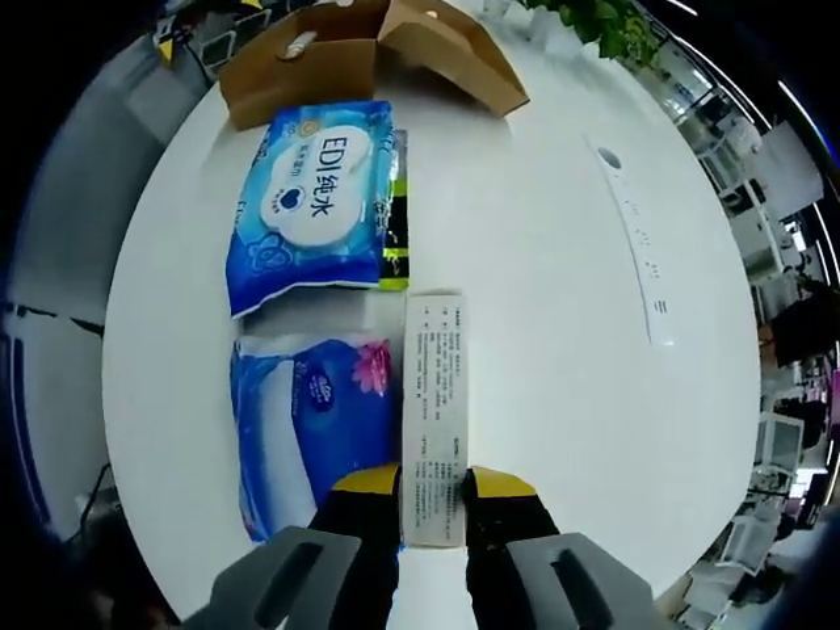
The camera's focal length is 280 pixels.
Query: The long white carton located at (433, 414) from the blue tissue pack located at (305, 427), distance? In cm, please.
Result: 5.5cm
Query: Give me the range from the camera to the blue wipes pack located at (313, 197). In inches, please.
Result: 5.9in
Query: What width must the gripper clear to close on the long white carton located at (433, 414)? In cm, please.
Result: 2.7cm
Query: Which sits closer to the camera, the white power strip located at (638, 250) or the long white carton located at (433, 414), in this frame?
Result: the long white carton
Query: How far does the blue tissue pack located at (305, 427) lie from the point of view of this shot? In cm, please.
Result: 10.4cm
